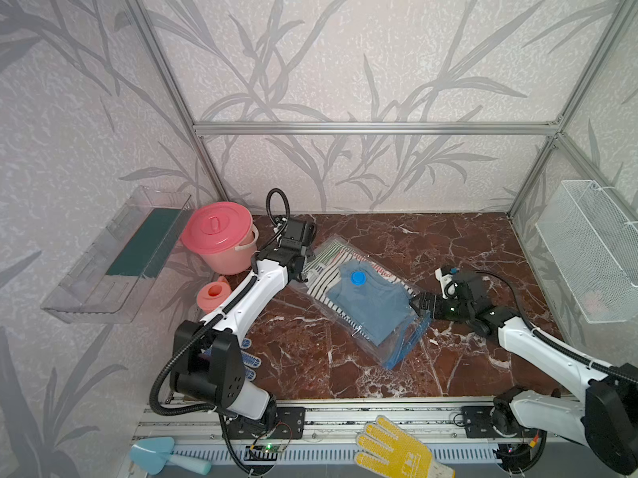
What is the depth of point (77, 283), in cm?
59.0
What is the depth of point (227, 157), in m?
1.065
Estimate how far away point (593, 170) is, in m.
0.835
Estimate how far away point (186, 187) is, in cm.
96.8
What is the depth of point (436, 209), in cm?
126.8
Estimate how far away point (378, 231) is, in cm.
117.1
